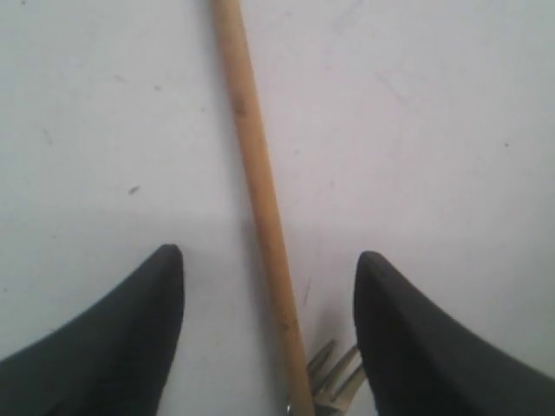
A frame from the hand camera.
distance camera the spot at (x=276, y=167)
Answer in cm.
13.4
Relative to the camera, is the spot at (x=166, y=284) farther off than the spot at (x=329, y=142)?
no
Where along the depth axis is the spot at (x=94, y=178), counting from the camera? Answer in cm.
12.3
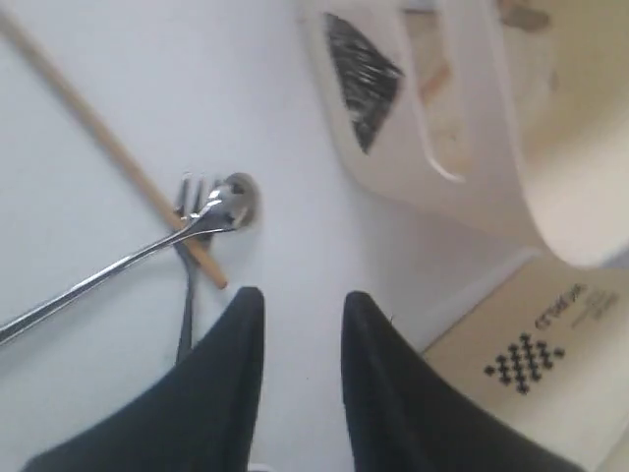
distance camera the spot at (x=210, y=65)
Answer in cm.
28.3
Relative to the camera, is the spot at (x=313, y=327) farther off than the spot at (x=72, y=50)?
yes
Where along the depth axis is the spot at (x=158, y=31), counting from the camera? Answer in cm.
26.7
